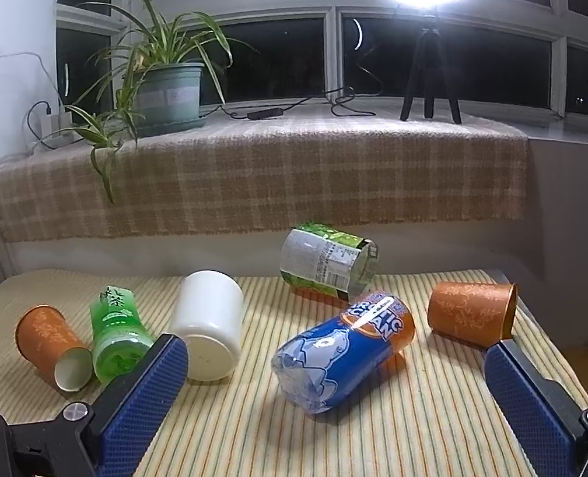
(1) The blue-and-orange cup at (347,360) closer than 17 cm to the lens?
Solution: no
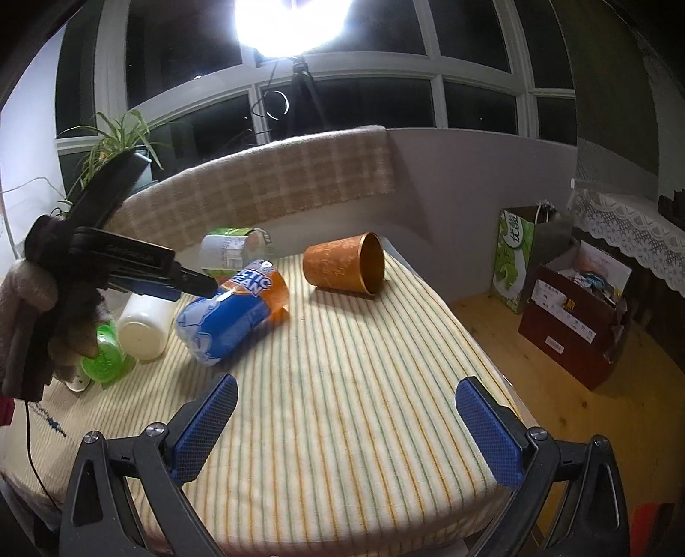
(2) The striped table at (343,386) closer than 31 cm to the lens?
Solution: yes
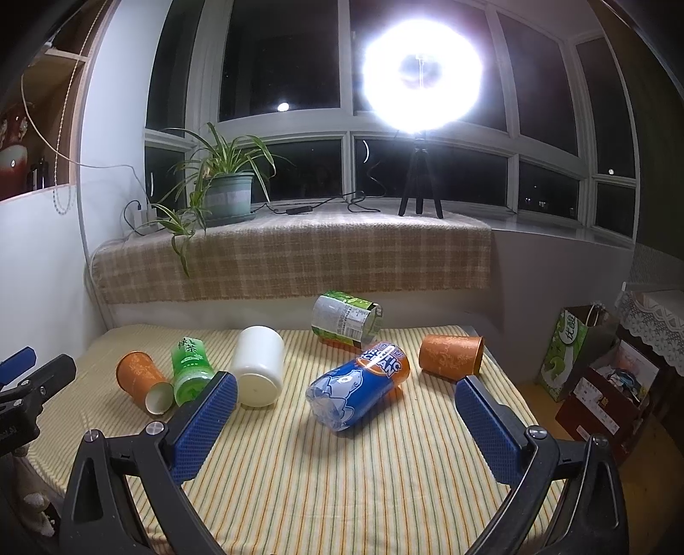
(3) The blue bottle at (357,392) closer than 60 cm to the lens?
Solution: yes
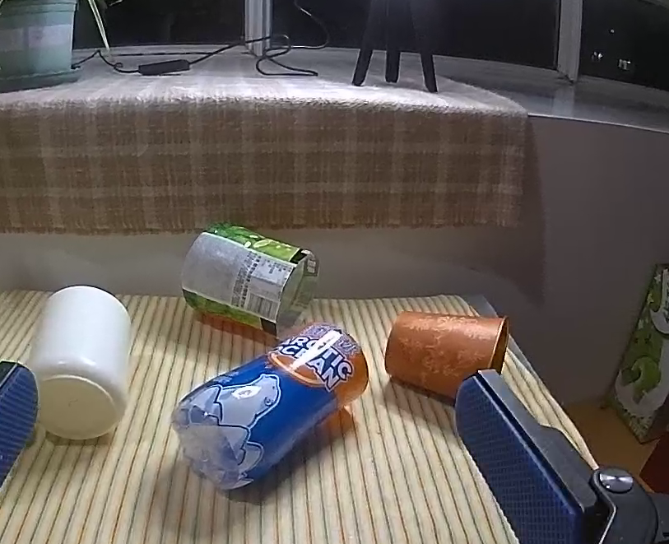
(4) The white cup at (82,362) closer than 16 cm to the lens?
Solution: no
